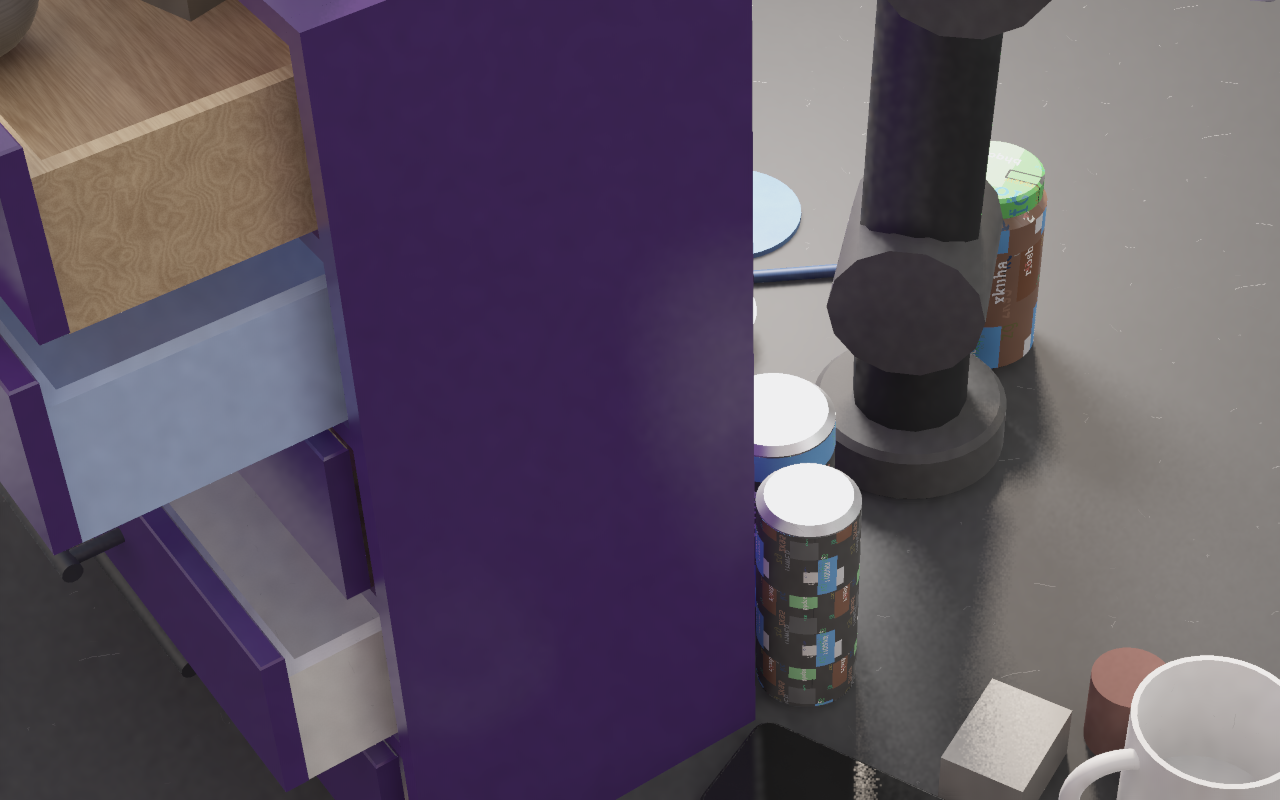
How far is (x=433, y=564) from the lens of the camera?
3.288ft

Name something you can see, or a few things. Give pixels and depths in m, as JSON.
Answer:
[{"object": "block", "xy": [1005, 747], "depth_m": 1.158}]

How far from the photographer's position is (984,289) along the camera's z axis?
1.254 m

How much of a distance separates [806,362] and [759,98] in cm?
29.3

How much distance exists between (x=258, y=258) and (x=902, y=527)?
0.455 m

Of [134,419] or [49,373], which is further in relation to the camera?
[49,373]

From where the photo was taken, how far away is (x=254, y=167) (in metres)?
0.853

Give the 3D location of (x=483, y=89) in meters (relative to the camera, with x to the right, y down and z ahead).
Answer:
(-0.059, -0.117, 0.873)

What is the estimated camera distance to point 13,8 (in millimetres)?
947

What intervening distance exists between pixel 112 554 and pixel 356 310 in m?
0.326

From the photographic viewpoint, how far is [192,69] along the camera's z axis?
3.179ft

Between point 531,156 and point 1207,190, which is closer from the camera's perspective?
point 531,156

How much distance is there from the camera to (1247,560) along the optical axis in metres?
1.294

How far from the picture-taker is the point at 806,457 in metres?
1.204

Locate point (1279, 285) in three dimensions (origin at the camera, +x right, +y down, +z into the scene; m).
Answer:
(0.407, -0.073, 1.476)

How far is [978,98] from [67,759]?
0.586 meters

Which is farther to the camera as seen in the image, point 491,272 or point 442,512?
point 442,512

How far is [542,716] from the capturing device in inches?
43.62
